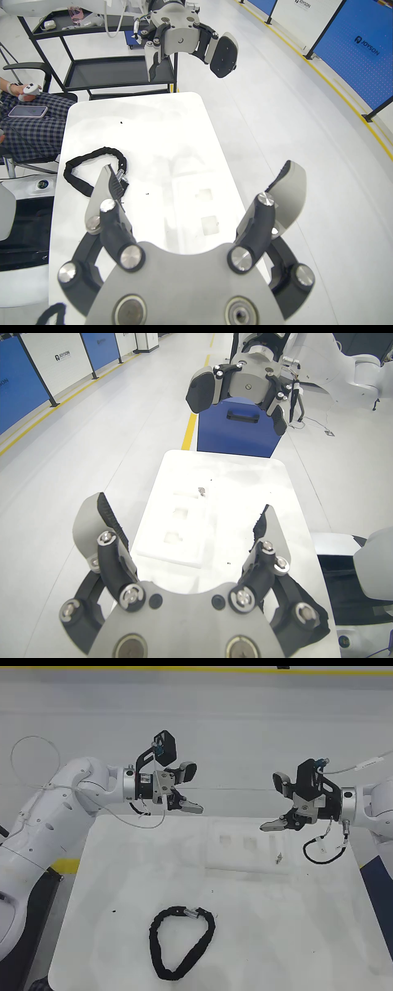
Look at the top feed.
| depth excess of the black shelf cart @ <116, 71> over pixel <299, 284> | 1.03 meters |
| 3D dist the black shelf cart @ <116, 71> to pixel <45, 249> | 1.19 meters |
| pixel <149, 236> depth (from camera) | 0.43 meters |
